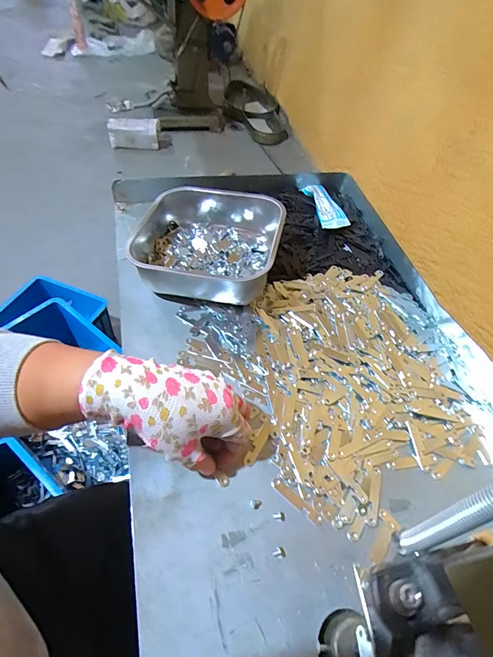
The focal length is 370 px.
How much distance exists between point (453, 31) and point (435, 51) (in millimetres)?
118

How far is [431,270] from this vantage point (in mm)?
1442

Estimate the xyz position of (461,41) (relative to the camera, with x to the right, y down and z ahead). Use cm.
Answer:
(71.4, -95.3, 122.1)

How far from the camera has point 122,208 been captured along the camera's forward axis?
577 millimetres

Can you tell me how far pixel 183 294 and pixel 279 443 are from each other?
0.701 feet

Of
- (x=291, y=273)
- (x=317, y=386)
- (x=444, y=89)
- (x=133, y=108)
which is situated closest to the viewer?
(x=317, y=386)

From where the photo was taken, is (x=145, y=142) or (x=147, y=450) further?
(x=145, y=142)

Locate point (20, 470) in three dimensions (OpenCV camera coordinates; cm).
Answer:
(-60.9, 38.4, 99.5)

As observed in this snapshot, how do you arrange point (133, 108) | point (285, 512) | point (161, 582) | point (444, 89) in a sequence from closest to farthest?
point (161, 582)
point (285, 512)
point (444, 89)
point (133, 108)

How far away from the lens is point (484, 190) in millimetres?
1205

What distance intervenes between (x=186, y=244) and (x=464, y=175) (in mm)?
1190

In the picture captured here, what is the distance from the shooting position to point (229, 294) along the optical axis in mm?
434

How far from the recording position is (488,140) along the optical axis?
1.15 metres

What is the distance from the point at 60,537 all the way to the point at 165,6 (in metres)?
2.45

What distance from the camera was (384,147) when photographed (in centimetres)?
164.7

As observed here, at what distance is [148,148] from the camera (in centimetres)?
211.9

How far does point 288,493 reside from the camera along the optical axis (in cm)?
34.0

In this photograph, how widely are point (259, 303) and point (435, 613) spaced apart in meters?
0.35

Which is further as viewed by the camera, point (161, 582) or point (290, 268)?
point (290, 268)

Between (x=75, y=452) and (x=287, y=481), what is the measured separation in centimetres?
73.4

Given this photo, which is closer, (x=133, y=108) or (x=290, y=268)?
(x=290, y=268)

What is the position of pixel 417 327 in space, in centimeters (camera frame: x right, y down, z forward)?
(22.1, -0.1, 47.8)

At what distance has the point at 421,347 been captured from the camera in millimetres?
456
